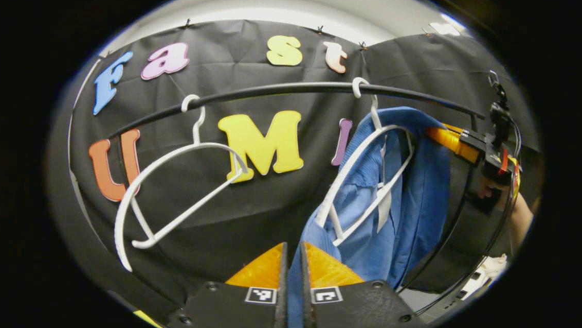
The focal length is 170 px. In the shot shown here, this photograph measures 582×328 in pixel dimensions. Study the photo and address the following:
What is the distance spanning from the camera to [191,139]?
51.6cm

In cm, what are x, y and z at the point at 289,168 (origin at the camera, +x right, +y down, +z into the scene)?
(-0.8, 2.2, 68.0)

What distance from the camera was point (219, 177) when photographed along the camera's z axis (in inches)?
22.39

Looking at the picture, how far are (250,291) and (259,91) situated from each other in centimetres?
22.8

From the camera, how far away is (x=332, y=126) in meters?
0.769

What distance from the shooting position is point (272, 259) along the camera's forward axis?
0.101m

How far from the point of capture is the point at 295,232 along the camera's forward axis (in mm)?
730

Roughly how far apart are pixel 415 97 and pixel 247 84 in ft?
1.939

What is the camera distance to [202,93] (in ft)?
1.660

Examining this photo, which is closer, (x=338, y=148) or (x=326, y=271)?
(x=326, y=271)

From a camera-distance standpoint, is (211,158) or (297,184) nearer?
(211,158)

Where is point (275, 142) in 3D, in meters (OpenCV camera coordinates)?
(-0.062, -0.097, 0.644)

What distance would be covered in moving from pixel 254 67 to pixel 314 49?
353mm

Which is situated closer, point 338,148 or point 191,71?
point 191,71

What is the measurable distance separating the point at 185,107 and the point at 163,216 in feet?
1.834

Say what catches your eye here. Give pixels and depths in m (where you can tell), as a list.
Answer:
- empty white hanger (173,190)
- blue garment (366,240)
- black rail (275,89): 0.194 m

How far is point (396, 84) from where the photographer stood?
0.678 m

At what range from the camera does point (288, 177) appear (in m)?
0.684
